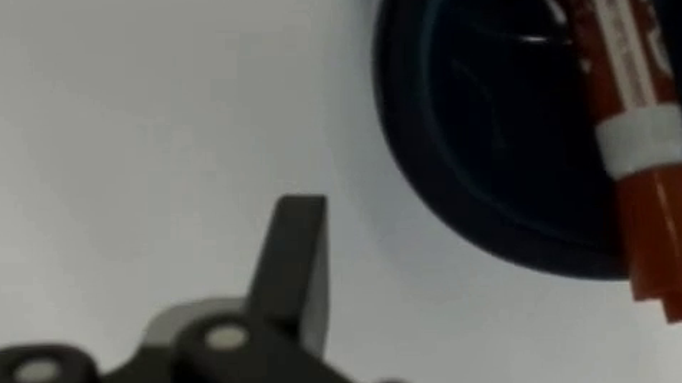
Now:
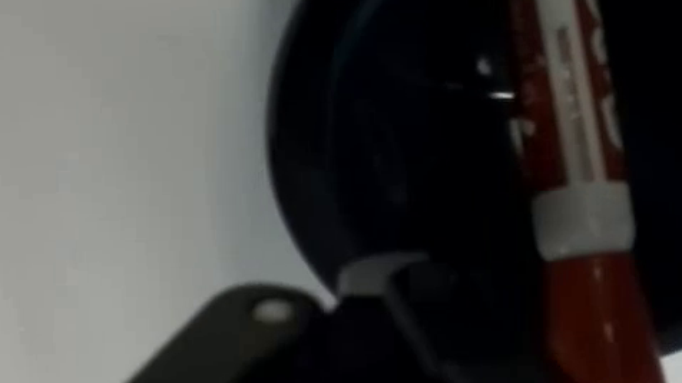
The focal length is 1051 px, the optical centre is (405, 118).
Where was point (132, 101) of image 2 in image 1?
[254, 94]
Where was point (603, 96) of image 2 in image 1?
[649, 29]
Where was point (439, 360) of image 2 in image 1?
on the gripper
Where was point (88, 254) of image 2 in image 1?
[238, 234]
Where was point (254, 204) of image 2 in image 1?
[374, 168]
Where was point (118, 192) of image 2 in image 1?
[255, 177]
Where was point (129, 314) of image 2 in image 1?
hidden
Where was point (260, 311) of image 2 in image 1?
on the gripper
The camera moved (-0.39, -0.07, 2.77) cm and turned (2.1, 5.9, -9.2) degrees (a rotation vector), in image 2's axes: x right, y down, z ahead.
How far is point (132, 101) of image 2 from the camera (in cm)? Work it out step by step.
Same point in image 1: (254, 94)
Lens distortion: small
Without the rotation = (254, 94) rotated by (-2.1, -5.9, 9.2) degrees = (145, 99)
Parallax in x = 145 − 132 = 13 px
Pixels from centre = 145 − 405 = -260 px
Depth = (focal length × move right − pixels from centre × move ahead) ÷ parallax = (1051 × (-0.39) − (-260) × 2.77) ÷ 13 = (-409.89 − (-720.2)) ÷ 13 = 310.31 ÷ 13 = 23.9 cm
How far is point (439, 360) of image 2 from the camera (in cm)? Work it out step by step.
Same point in image 1: it moves with the camera, so can't triangulate
Depth ≈ 10.5 cm
